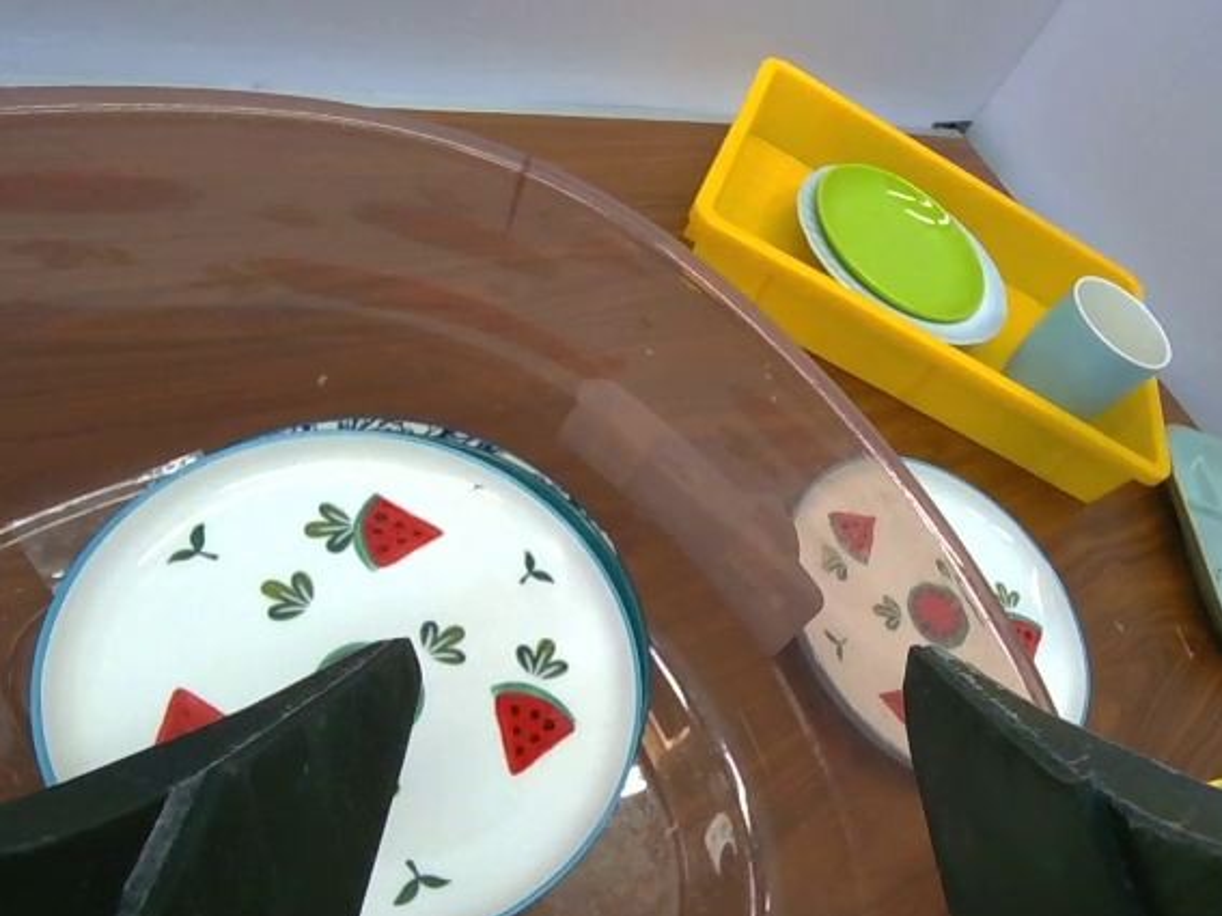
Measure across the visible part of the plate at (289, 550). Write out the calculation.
True size ~ 20.5 cm
Opposite edges: (110, 521), (606, 817)
Size in the image = sqrt((606 - 110)**2 + (817 - 521)**2) = 578 px
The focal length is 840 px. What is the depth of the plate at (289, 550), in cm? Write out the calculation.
Depth = focal length * true size / size in the image = 840 * 20.5 / 578 = 29.8 cm
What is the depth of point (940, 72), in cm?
82.6
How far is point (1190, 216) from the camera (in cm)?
78.7
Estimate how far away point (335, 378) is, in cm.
41.6
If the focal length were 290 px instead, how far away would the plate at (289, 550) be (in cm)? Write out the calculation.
Depth = focal length * true size / size in the image = 290 * 20.5 / 578 = 10.3 cm
